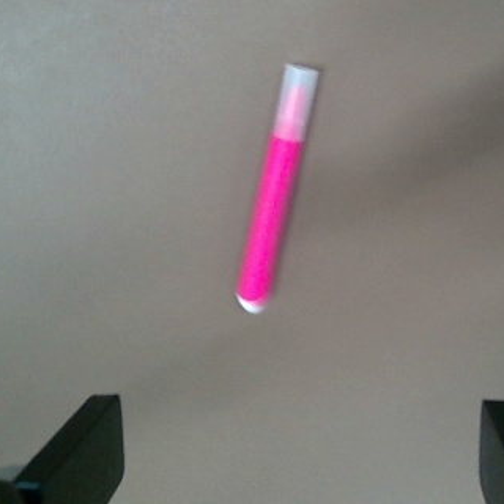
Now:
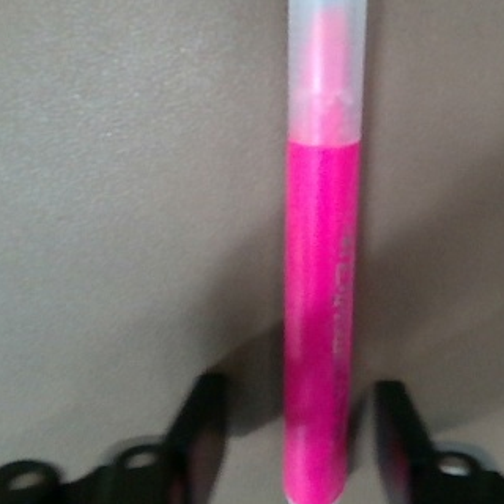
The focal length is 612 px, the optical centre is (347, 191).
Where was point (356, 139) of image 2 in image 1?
[302, 139]
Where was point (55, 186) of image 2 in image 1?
[159, 136]
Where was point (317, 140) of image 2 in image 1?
[286, 137]
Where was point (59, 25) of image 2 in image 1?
[179, 67]
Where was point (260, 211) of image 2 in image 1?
[252, 163]
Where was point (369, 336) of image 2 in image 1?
[291, 228]
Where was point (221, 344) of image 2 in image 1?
[221, 222]
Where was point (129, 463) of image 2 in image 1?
on the gripper
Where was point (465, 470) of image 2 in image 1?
on the gripper
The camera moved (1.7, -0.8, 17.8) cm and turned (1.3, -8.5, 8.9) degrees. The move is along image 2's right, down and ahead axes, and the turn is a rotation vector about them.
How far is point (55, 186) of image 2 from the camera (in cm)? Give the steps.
Same point in image 1: (159, 136)
Lens distortion: small
With the camera's turn undone = (159, 136) rotated by (-1.3, 8.5, -8.9) degrees = (250, 173)
Parallax in x = 250 - 55 = 195 px
Pixels from centre = 250 - 347 = -97 px
Depth = (focal length * move right - pixels from centre * move ahead) / parallax = (612 * 1.7 - (-97) * 17.8) / 195 = (1040.4 - (-1726.6)) / 195 = 2767 / 195 = 14.2 cm
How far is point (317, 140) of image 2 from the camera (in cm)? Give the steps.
Same point in image 1: (286, 137)
Lens distortion: small
With the camera's turn undone = (286, 137) rotated by (-1.3, 8.5, -8.9) degrees = (370, 154)
Parallax in x = 370 - 317 = 53 px
Pixels from centre = 370 - 347 = 23 px
Depth = (focal length * move right - pixels from centre * move ahead) / parallax = (612 * 1.7 - 23 * 17.8) / 53 = (1040.4 - 409.4) / 53 = 631 / 53 = 11.9 cm
